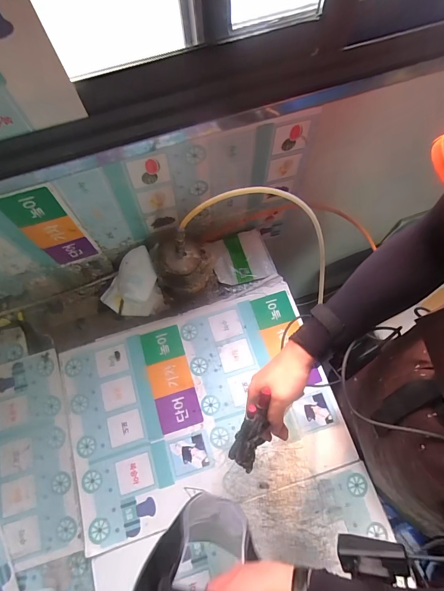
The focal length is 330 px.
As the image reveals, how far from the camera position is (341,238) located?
44.59 inches

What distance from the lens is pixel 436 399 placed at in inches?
15.20

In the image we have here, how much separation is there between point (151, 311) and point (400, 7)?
0.683 meters

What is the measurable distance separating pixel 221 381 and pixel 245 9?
2.000 feet

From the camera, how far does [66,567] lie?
0.594m

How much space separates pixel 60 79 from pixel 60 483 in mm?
681

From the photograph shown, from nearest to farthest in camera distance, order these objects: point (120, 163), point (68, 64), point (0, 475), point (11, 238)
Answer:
point (120, 163), point (11, 238), point (0, 475), point (68, 64)

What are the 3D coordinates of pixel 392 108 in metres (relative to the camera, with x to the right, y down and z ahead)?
(0.334, -0.366, 0.643)

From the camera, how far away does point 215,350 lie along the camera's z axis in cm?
72.1

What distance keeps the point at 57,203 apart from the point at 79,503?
22.02 inches

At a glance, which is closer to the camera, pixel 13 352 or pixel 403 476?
pixel 403 476

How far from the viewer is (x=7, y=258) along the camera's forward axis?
2.059 ft

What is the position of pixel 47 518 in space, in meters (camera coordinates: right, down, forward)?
(-0.332, 0.424, 0.621)

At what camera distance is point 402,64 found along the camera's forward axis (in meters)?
0.554

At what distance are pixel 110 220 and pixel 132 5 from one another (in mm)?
404

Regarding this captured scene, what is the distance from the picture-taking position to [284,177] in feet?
2.300

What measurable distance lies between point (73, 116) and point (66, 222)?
0.680ft

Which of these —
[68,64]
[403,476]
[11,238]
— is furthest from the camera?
[68,64]

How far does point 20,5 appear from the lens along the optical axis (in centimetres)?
32.1

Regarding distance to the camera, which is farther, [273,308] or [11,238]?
[273,308]

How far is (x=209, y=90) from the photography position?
18.22 inches

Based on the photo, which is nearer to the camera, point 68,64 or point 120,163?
point 120,163

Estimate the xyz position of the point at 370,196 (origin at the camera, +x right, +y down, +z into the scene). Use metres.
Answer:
(0.410, -0.274, 0.904)
